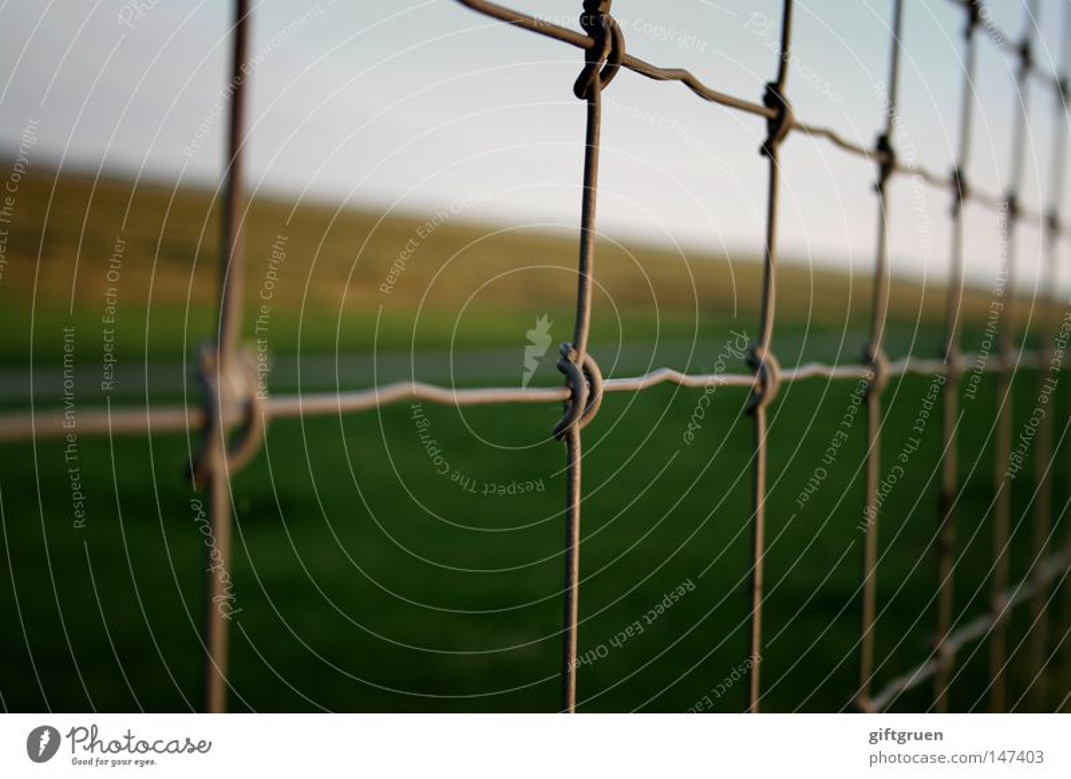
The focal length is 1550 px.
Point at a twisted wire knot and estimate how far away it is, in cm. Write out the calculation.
Pixel: (218, 406)
Edge pixels: (202, 487), (234, 355)
Size in pixels = √((234 − 202)² + (487 − 355)²) = 136 px
Physical size ≈ 2.1 cm
Distance = focal length × physical size ÷ size in pixels = 1550 × 2.1 ÷ 136 = 23.9 cm
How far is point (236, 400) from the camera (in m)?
0.24
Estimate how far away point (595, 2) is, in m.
0.33
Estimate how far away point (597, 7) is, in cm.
32.5
